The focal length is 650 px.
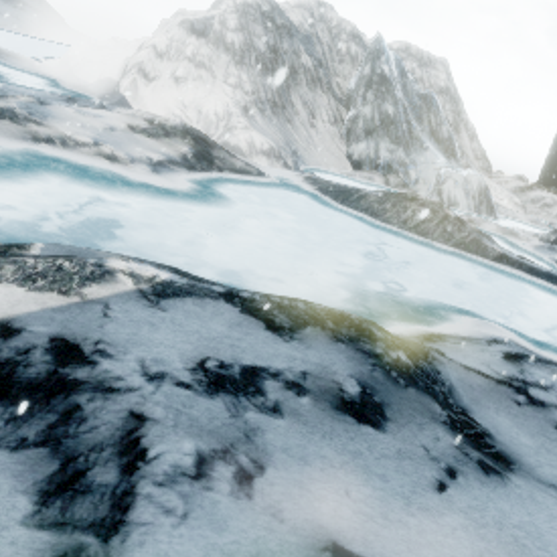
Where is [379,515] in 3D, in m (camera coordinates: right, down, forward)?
(0.73, 1.71, 4.43)

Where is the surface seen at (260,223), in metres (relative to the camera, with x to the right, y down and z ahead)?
(-0.31, -1.12, 15.28)

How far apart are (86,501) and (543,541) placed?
3441 mm

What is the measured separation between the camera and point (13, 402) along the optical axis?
4725mm

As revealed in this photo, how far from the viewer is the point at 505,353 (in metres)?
9.28

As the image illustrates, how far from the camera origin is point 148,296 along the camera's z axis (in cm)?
645

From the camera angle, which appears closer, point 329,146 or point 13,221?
point 13,221

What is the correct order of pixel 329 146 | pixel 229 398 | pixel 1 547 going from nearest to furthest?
pixel 1 547 < pixel 229 398 < pixel 329 146

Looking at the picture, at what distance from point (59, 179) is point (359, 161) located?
15.8 m

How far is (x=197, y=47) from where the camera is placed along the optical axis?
82.4 feet

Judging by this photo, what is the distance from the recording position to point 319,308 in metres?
7.03

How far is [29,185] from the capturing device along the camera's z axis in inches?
522

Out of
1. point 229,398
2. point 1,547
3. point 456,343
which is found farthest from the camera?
point 456,343

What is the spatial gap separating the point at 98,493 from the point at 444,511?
2549mm

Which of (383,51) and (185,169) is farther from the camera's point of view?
(383,51)

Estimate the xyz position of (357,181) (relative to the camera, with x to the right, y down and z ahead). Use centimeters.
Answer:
(313, -351, 2549)

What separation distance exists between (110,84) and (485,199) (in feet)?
48.3

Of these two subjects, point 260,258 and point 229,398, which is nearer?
point 229,398

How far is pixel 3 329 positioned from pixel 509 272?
13990 millimetres

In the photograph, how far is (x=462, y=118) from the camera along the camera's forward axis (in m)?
36.2

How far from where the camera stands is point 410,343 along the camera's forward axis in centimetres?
831

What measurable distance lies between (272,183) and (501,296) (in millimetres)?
7764
